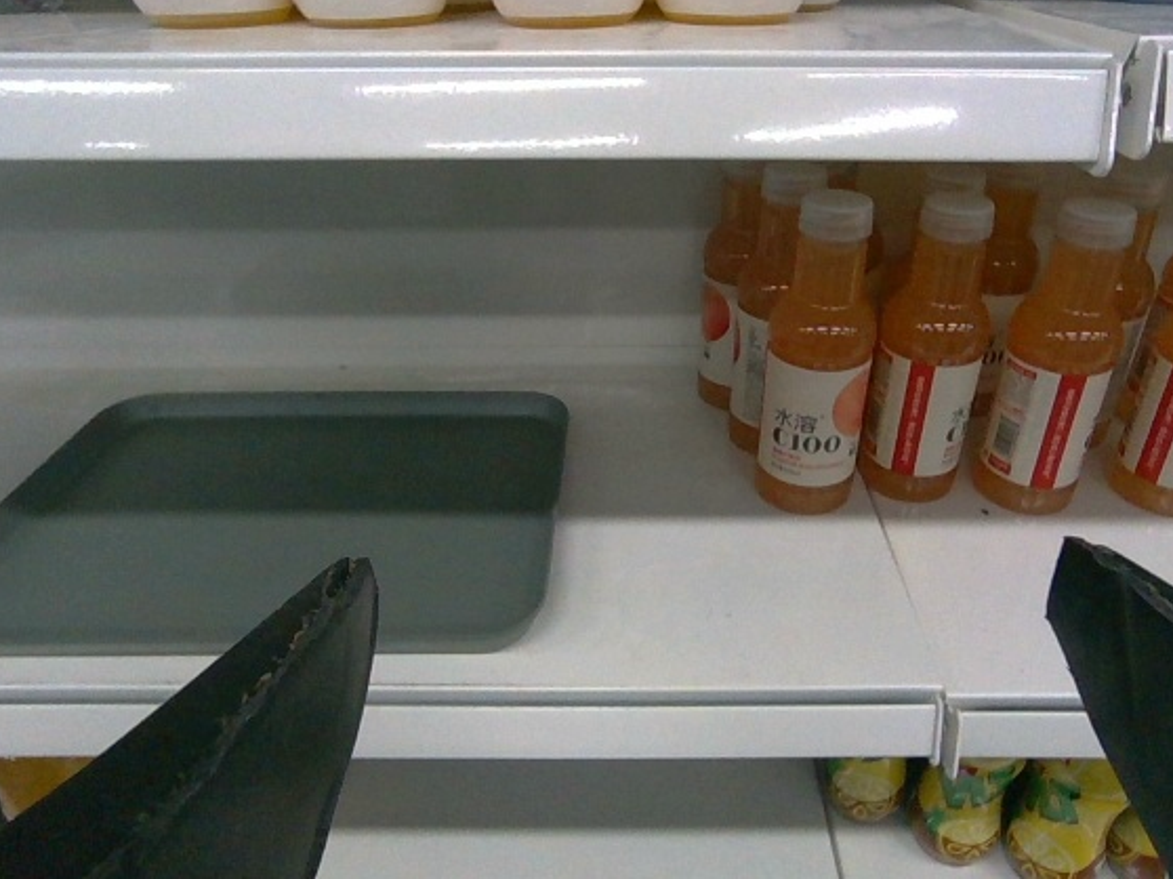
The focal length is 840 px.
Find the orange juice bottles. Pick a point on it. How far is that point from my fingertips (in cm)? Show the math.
Where the fingertips would meet: at (713, 579), depth ≈ 10.1 cm
Orange juice bottles: at (938, 364), depth ≈ 48.7 cm
Ahead = object depth - fingertip depth = 48.7 - 10.1 = 38.6 cm
Right of the fingertips ≈ 16.5 cm
Down from the fingertips ≈ -3.7 cm
Straight-line distance = √(ahead² + right² + down²) = √(38.6² + 16.5² + (-3.7)²) = 42.1 cm
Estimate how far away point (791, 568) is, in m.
0.487
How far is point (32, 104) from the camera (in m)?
0.259
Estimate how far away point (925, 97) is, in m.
0.270
